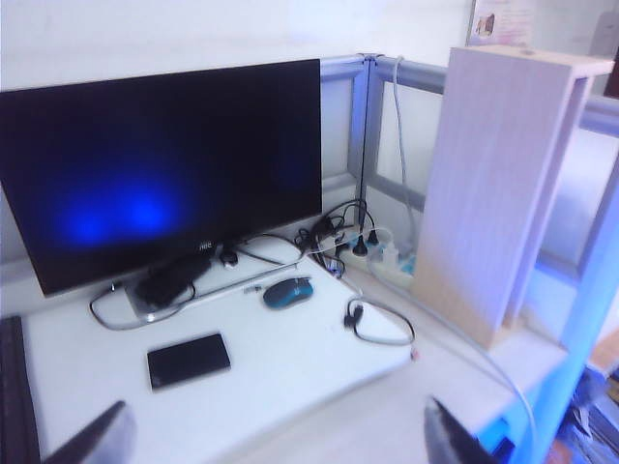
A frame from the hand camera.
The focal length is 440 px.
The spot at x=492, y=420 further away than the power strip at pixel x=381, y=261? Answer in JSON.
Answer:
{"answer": false}
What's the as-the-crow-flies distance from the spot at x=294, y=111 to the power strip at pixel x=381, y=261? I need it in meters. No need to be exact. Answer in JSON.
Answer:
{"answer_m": 0.39}
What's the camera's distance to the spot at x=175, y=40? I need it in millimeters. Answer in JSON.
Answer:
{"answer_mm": 796}
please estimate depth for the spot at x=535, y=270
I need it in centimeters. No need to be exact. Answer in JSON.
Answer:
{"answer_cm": 82}
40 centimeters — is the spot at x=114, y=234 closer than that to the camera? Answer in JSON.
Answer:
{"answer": false}
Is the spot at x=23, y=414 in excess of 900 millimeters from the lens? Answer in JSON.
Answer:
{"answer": false}
